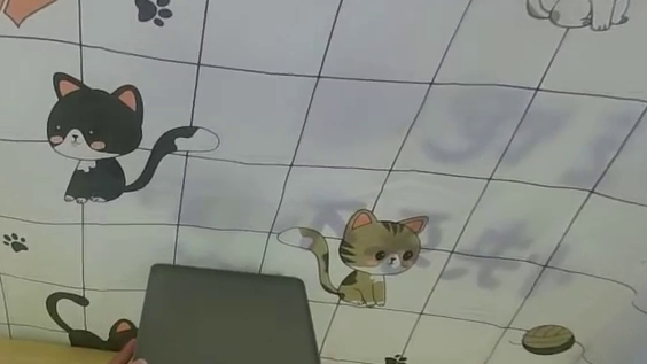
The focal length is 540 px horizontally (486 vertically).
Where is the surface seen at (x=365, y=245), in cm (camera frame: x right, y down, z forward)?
(5.4, 9.3, 74.1)

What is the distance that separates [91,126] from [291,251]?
0.315 metres

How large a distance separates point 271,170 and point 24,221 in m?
0.307

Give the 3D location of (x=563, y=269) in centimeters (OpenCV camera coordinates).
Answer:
(30.2, 12.9, 78.6)

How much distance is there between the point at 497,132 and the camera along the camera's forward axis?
67.8 centimetres

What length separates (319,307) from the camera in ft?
2.572

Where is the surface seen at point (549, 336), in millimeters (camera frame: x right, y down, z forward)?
(307, 242, 832)

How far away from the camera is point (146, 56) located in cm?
52.5

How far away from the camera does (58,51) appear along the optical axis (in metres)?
0.516

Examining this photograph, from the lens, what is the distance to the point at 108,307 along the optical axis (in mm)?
700

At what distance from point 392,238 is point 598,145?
246mm

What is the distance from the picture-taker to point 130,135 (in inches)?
22.60

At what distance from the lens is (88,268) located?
65.5 centimetres

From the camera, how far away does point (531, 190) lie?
731mm

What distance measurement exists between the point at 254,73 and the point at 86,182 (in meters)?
0.238

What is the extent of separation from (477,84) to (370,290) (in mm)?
323

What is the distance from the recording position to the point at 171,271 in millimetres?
637
